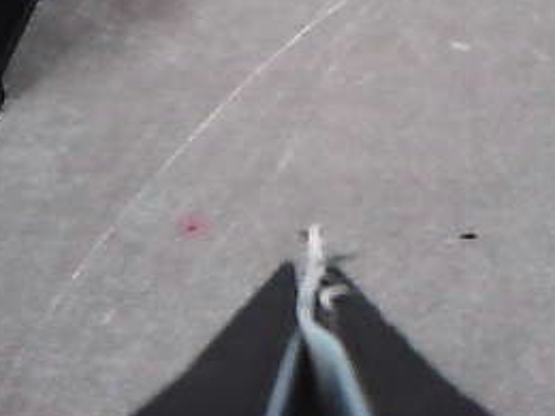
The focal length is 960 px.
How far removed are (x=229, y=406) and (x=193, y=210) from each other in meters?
0.234

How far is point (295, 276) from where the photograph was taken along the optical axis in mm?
127

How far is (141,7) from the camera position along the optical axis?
0.427 meters

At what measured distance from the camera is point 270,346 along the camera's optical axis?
0.340 ft

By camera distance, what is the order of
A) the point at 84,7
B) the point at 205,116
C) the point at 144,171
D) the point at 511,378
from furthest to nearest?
the point at 84,7 → the point at 205,116 → the point at 144,171 → the point at 511,378

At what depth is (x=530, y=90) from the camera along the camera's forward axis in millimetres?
378

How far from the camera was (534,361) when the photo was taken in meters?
0.275

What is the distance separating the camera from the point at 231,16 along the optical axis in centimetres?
42.2

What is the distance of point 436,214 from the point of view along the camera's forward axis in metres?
0.322

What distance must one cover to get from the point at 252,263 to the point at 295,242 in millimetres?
17

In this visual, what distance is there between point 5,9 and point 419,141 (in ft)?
0.560

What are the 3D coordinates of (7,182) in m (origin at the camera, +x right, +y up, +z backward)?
(-0.092, 0.009, -0.333)

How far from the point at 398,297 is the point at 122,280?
0.274 ft

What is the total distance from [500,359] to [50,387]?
4.88 inches

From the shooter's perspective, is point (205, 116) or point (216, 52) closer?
point (205, 116)

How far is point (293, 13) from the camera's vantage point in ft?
1.392

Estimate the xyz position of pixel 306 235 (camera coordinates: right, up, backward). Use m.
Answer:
(0.009, -0.009, -0.313)

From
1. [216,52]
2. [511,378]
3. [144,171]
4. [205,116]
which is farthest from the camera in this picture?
[216,52]

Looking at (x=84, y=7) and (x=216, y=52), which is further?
(x=84, y=7)

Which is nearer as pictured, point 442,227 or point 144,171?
point 442,227

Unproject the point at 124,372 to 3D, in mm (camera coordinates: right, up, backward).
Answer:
(-42, -44, -272)

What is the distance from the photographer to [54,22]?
1.368 ft

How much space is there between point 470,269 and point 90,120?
0.153 m
